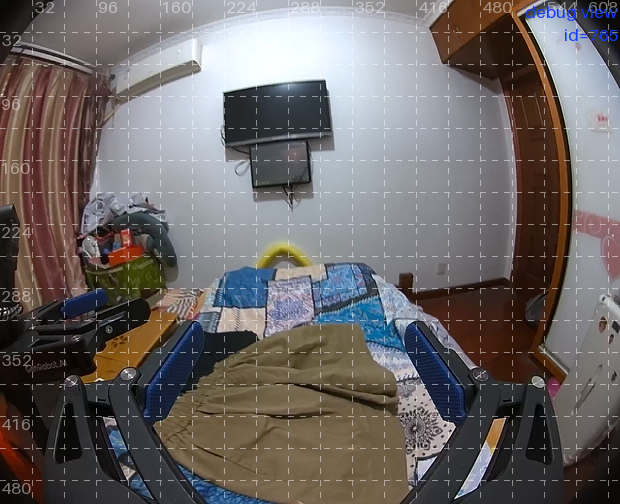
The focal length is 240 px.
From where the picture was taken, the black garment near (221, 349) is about 0.62 meters away.
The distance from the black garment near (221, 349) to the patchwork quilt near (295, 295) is 0.34 meters.
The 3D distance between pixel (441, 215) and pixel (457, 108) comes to 0.95 meters.
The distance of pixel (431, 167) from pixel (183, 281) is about 2.14 meters.
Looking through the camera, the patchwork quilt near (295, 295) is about 0.87 meters away.
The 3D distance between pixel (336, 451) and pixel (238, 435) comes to 0.12 meters.
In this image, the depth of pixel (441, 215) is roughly 1.62 meters.
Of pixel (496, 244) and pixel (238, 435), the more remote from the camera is pixel (496, 244).
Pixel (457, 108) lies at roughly 1.37 meters from the camera.
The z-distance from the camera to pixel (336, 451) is 0.22 meters.
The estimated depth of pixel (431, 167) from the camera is 1.52 meters.
